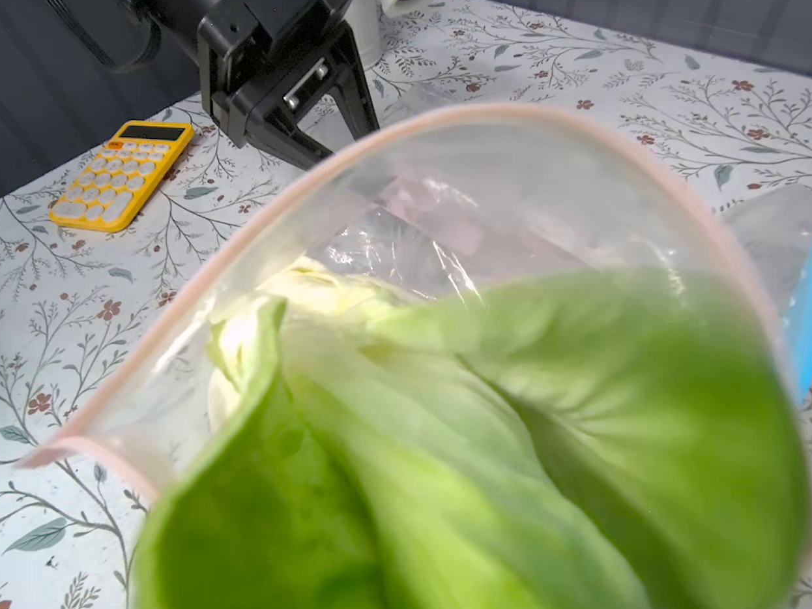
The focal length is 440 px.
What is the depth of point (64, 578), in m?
0.234
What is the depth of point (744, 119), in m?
0.391
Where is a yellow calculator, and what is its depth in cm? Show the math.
Position in the image: (110, 190)
Endpoints: (79, 227), (168, 123)
Apparent span = √((168 - 79)² + (227 - 123)²) = 137 px
True span ≈ 13.8 cm
Distance from the camera = focal length × true span / apparent span = 440 × 13.8 / 137 = 44.3 cm
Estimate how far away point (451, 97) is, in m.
0.468
